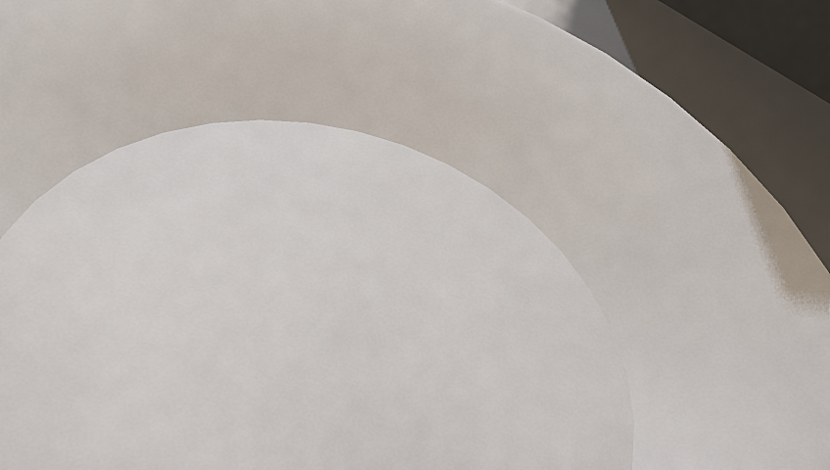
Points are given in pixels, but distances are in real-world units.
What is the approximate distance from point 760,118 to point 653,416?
133mm

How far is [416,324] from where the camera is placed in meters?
0.255

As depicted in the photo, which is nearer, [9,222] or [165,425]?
[165,425]

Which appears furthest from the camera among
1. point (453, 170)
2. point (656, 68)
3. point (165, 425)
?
point (656, 68)

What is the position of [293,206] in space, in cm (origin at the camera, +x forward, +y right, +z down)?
(27.0, -2.9, -0.7)

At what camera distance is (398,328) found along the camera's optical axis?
0.830 ft

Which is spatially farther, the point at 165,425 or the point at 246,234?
the point at 246,234

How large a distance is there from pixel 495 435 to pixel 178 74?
0.122m

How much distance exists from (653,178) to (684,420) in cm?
7.0

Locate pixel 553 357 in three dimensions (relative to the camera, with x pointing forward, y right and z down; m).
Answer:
(0.258, 0.032, 0.028)

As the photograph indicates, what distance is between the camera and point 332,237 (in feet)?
0.874

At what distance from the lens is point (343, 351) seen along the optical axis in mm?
245

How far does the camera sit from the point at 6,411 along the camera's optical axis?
0.711 ft

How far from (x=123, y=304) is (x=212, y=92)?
2.75 inches

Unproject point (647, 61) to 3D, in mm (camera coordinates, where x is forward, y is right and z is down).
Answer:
(353, 73, -55)

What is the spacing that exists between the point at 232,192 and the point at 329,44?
57 mm

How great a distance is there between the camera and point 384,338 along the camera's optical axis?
0.250 m

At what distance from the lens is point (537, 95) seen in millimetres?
304

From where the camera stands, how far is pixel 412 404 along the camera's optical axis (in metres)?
0.240

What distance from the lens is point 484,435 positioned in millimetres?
239

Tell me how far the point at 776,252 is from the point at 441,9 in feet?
0.367

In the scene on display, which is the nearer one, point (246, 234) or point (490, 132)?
point (246, 234)

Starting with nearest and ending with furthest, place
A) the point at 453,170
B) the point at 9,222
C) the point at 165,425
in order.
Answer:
the point at 165,425 < the point at 9,222 < the point at 453,170
